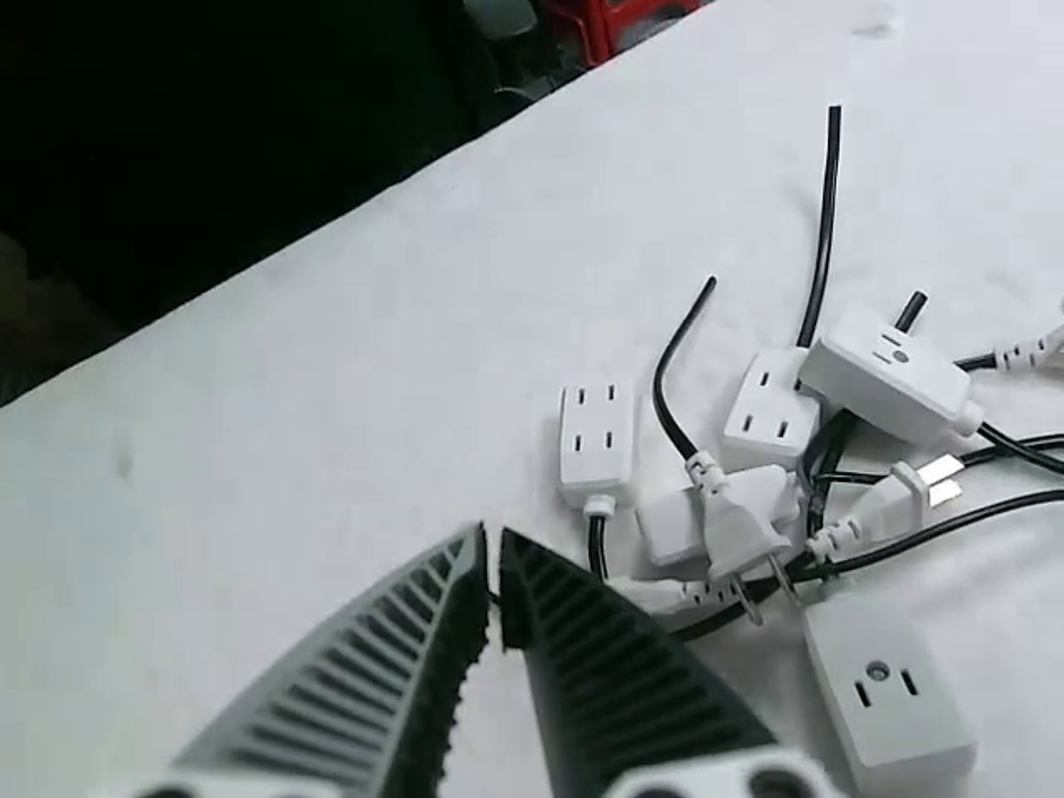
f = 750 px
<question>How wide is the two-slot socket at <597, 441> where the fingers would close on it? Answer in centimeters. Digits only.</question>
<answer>2.7</answer>
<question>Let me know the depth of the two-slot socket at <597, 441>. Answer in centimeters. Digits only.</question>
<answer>27.6</answer>
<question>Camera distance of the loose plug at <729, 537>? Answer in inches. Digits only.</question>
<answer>8.9</answer>
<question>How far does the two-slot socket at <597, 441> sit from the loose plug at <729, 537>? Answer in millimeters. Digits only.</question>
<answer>67</answer>
